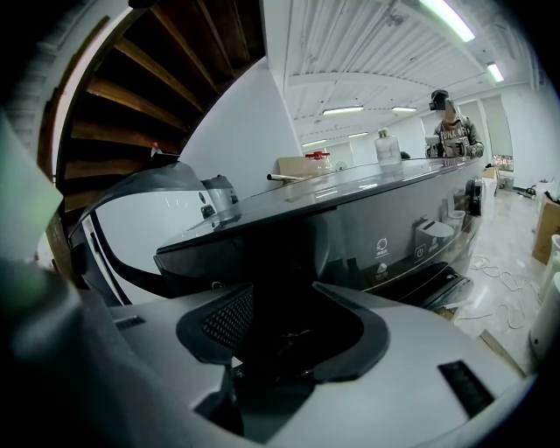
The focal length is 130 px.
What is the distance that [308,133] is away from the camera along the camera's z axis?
4.141 meters

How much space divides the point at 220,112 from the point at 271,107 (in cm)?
58.5

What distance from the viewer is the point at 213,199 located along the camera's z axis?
3.038ft

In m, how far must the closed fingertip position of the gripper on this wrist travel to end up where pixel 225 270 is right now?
0.041

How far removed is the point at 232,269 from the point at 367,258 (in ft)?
0.372

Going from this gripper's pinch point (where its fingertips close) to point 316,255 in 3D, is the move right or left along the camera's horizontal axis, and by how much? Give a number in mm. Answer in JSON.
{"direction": "right", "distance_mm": 35}

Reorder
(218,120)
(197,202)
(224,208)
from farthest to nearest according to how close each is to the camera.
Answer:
(218,120) > (224,208) > (197,202)

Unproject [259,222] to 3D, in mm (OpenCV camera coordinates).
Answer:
(-15, 2, 96)

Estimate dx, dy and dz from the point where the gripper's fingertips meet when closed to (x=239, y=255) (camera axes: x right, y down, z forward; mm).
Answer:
(-25, -25, -7)

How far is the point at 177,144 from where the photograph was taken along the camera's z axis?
3.903ft

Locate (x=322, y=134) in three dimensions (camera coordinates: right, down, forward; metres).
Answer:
(1.589, -3.221, 4.282)

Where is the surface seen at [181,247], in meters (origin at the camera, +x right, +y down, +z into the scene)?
(-0.089, 0.024, 0.103)

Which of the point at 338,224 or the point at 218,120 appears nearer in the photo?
the point at 338,224

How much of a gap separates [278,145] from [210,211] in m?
1.217

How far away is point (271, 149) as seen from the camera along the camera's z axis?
139.2 cm

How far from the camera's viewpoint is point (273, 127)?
132.0cm

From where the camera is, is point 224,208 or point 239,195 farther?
point 239,195

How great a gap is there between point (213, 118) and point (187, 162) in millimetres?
590

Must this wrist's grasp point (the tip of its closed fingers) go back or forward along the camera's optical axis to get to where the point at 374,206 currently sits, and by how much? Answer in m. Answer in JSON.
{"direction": "back", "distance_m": 0.019}

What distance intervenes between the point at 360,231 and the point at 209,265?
0.417 feet

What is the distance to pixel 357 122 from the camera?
3.384 m

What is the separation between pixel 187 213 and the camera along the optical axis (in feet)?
1.202

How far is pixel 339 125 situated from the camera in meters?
3.608

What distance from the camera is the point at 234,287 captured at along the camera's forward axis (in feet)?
0.274

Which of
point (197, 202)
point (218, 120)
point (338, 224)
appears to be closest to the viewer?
point (338, 224)

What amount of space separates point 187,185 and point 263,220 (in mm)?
473
